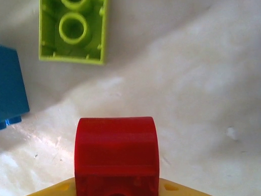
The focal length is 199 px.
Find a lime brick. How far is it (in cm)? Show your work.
Pixel: (73, 26)
Edge pixels: (39, 27), (105, 27)
Size in the image = 105 - 39 = 66 px
True size ≈ 3.1 cm
Distance = focal length · true size / size in the image = 199 · 3.1 / 66 = 9.3 cm
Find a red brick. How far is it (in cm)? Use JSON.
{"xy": [117, 172], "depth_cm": 7.8}
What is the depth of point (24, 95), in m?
0.119
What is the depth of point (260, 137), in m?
0.119
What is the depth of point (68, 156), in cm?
12.7
